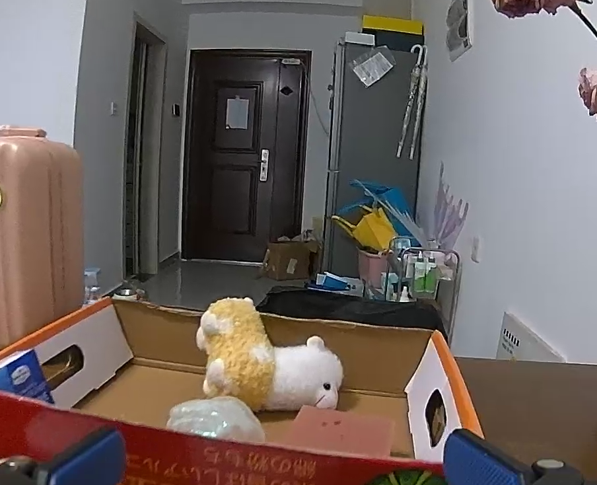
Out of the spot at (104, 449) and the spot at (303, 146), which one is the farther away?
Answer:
spot at (303, 146)
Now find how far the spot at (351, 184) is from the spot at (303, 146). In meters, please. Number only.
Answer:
1.93
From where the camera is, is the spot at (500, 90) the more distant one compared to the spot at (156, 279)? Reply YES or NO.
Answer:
NO
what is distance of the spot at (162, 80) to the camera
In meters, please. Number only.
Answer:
3.91
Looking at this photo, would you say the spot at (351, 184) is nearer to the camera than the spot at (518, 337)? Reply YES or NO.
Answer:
NO
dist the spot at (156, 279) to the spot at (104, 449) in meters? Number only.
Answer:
4.02
